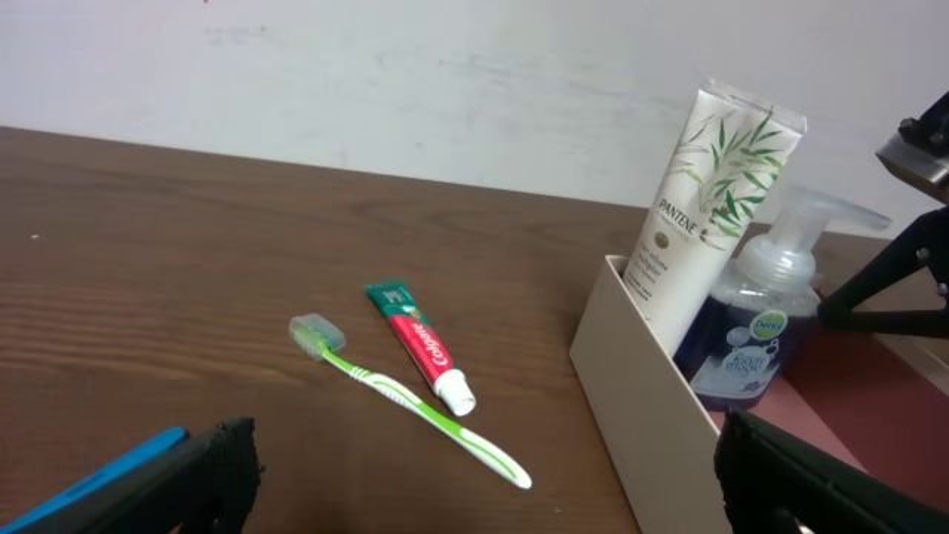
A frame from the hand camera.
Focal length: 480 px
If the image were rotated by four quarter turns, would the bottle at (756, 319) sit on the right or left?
right
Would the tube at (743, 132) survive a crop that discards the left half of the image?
yes
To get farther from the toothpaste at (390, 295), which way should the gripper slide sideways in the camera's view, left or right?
right
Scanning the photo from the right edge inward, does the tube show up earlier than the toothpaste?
yes
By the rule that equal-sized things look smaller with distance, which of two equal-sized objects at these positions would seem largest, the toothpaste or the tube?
the tube
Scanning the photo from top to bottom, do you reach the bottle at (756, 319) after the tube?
yes
